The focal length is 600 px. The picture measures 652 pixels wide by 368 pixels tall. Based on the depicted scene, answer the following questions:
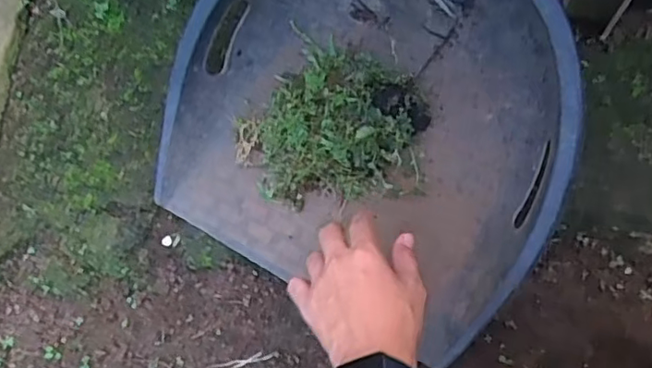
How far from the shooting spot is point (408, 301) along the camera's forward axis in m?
0.48

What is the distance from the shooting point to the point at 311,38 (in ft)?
2.20

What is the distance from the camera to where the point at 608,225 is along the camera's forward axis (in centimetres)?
66.5

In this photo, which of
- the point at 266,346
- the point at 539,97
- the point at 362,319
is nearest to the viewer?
the point at 362,319

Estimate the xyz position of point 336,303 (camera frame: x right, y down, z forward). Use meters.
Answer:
(0.009, 0.096, 0.483)

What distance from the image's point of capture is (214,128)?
673 mm

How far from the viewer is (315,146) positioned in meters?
0.66

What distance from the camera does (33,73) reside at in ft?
2.40

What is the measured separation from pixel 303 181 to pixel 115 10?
0.33 m

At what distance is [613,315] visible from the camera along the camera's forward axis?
2.156 ft

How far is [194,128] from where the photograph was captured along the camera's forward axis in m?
0.66

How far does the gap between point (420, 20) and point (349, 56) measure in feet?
0.29

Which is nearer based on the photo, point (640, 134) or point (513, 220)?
point (513, 220)

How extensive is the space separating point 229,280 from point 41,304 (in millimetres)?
214

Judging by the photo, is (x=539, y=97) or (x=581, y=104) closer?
(x=581, y=104)

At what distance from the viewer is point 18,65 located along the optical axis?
2.408ft

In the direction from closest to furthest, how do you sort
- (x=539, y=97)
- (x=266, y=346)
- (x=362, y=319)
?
(x=362, y=319)
(x=539, y=97)
(x=266, y=346)

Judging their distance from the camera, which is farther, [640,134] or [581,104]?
[640,134]

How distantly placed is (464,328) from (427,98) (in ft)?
0.88

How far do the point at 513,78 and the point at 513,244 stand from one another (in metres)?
0.17

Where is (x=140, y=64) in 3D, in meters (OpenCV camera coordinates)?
(-0.227, -0.146, 0.735)

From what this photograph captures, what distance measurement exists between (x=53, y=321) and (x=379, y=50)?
18.87 inches

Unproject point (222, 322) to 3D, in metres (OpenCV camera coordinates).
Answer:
(-0.115, 0.153, 0.663)
